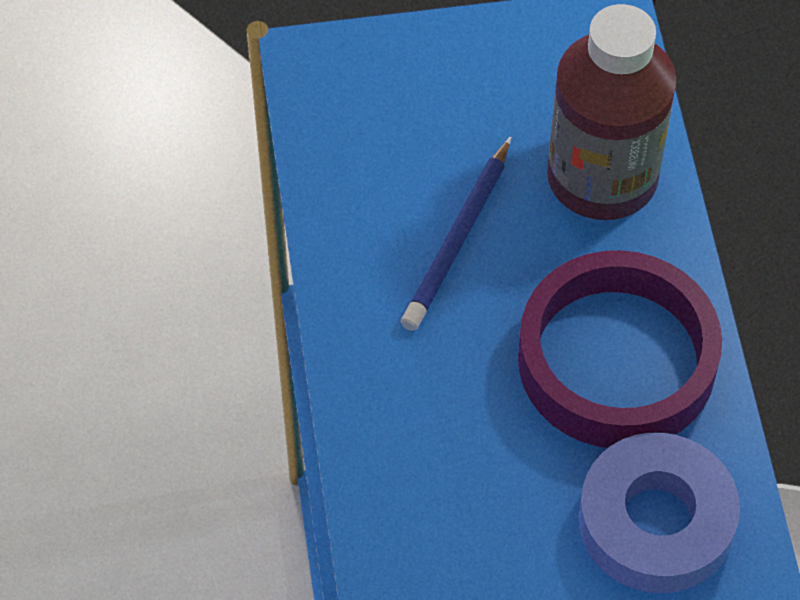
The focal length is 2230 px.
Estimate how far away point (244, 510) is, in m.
1.60
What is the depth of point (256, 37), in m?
1.16
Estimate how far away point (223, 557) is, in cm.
158.4
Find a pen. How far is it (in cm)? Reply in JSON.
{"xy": [455, 239], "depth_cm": 108.5}
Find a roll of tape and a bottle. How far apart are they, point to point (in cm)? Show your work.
Roll of tape: at (637, 282), depth ≈ 106.9 cm
Bottle: at (611, 116), depth ≈ 103.0 cm
Difference in the image plane ≈ 7.8 cm
Depth difference = 106.9 − 103.0 = 3.9 cm
Total distance = √(difference in the image plane² + depth difference²) = √(7.8² + 3.9²) = 8.7 cm
